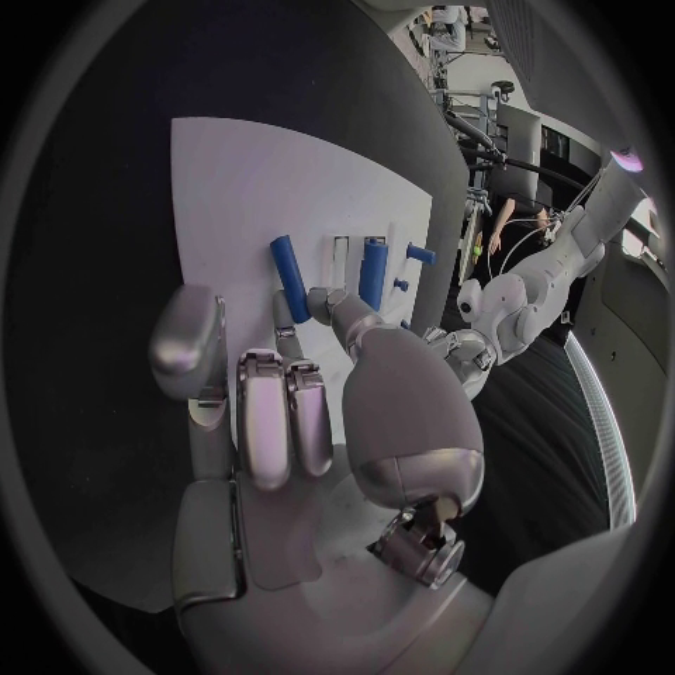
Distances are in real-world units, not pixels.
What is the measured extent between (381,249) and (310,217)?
0.072m

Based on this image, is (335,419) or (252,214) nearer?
(252,214)

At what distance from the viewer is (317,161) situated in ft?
0.407

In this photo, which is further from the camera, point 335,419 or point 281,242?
point 335,419

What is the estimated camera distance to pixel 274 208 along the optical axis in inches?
4.61

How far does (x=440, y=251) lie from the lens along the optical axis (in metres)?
0.427

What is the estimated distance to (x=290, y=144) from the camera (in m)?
0.105

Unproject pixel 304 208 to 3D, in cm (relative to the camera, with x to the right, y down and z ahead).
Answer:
(-2.2, -8.0, 13.4)

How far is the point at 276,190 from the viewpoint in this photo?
0.113 meters

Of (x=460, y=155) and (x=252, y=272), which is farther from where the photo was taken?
(x=460, y=155)

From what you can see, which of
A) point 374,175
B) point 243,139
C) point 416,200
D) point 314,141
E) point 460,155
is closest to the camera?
point 243,139

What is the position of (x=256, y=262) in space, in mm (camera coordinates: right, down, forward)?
(-53, -42, 122)

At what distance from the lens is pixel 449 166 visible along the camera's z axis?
326 millimetres

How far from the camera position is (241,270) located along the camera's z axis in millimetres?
116

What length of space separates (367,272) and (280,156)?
0.368 feet

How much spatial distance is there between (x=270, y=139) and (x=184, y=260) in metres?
0.083

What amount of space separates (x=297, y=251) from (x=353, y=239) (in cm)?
5.4

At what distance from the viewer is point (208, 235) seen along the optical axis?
3.64 inches

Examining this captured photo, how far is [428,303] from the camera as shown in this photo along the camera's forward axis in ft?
1.543

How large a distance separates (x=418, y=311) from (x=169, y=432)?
46.9cm

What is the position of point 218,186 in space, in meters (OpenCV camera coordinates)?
(-0.067, -0.071, 0.086)

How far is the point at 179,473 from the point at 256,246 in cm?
17.7

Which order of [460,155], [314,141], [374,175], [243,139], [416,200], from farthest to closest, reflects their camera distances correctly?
1. [460,155]
2. [416,200]
3. [374,175]
4. [314,141]
5. [243,139]
